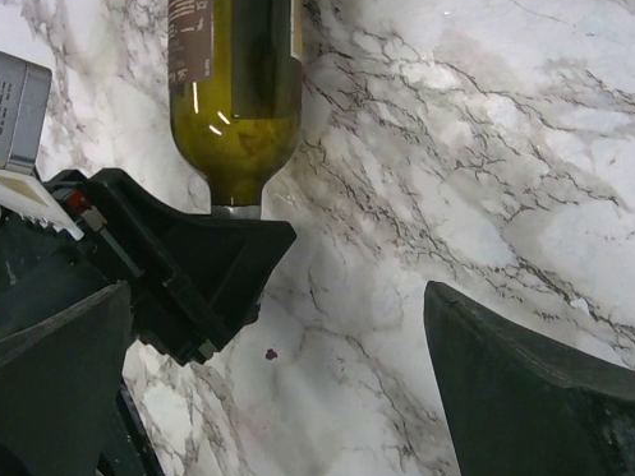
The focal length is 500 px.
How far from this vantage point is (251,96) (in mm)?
253

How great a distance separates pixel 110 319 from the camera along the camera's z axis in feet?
0.427

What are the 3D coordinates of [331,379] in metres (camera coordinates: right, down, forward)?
(0.009, 0.088, 0.314)

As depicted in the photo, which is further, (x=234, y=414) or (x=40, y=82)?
(x=234, y=414)

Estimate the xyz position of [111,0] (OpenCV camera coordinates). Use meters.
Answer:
(-0.190, -0.219, 0.447)

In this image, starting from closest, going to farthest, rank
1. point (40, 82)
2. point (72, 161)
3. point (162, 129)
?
1. point (40, 82)
2. point (162, 129)
3. point (72, 161)

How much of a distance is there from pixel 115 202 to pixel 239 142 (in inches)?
3.08

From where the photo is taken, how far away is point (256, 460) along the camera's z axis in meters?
0.340

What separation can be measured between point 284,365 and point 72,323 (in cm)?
23.4

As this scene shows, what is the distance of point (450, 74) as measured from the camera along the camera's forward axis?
0.942ft

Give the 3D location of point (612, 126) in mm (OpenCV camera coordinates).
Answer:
(143, -54, 246)

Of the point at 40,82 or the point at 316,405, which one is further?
the point at 316,405

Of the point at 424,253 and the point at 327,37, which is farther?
the point at 327,37

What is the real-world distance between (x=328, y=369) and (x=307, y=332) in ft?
0.089

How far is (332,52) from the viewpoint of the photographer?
326 millimetres

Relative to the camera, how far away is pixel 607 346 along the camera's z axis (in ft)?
0.796

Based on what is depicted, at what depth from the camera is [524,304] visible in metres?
0.262

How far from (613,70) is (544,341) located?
8.15 inches

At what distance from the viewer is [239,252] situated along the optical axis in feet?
0.858

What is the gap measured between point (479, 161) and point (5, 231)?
1.579 ft

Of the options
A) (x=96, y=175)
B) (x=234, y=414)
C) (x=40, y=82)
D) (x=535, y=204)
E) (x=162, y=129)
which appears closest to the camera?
(x=40, y=82)

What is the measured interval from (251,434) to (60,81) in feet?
1.265

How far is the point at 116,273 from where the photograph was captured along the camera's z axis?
20.6 centimetres
